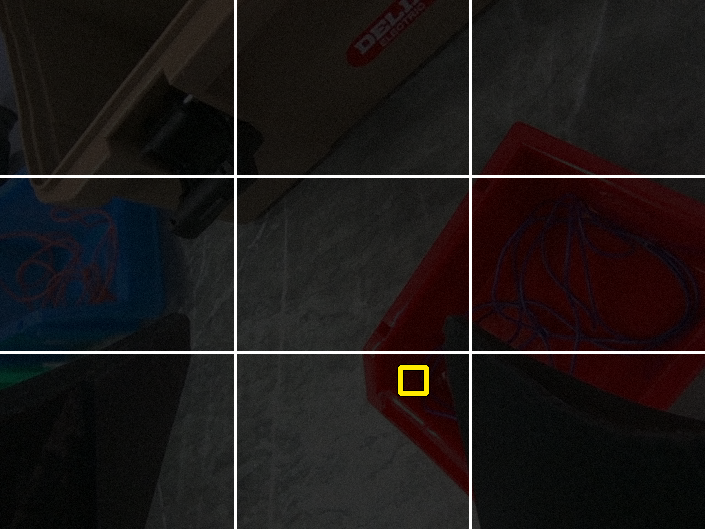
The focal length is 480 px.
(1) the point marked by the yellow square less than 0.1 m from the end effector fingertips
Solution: No.
